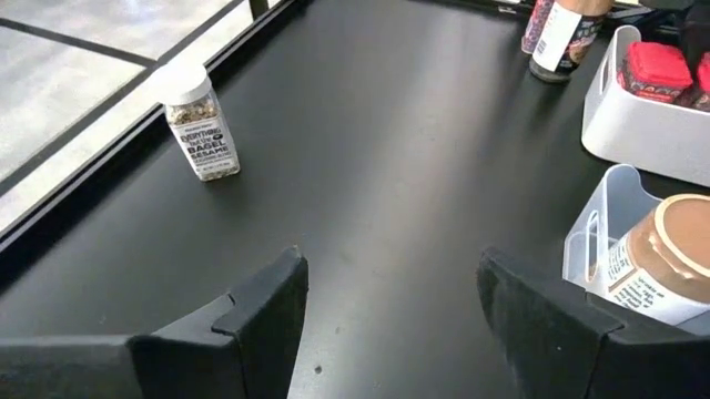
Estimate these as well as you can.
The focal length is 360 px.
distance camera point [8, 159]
159.5 centimetres
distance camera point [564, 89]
45.7 centimetres
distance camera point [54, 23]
231.1 centimetres
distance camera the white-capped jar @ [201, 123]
30.9 centimetres
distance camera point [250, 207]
34.8 centimetres
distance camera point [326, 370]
26.1 centimetres
